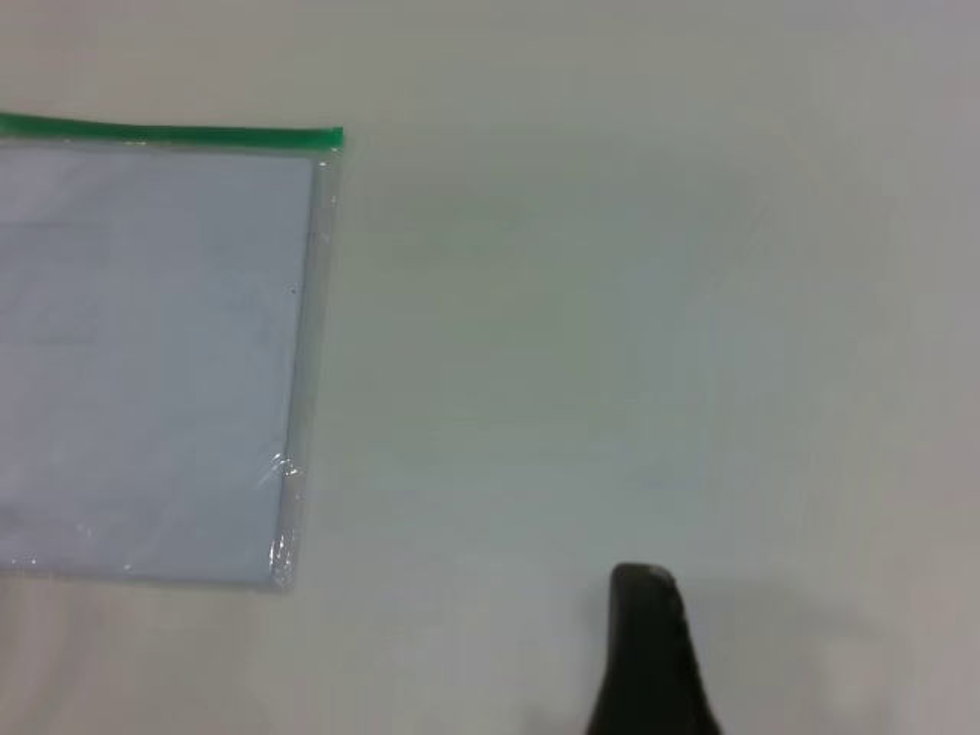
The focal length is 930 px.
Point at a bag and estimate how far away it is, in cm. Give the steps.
Position in the image: (152, 352)
Edge pixels: (153, 580), (172, 127)
Size in pixels = sqrt((172 - 153)^2 + (580 - 127)^2) = 453 px
True size ≈ 23.4 cm
Distance from the camera = focal length * true size / size in pixels = 930 * 23.4 / 453 = 48.0 cm
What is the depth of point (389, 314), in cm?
46.9
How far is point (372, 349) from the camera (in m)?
0.465
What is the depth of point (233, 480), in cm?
45.1
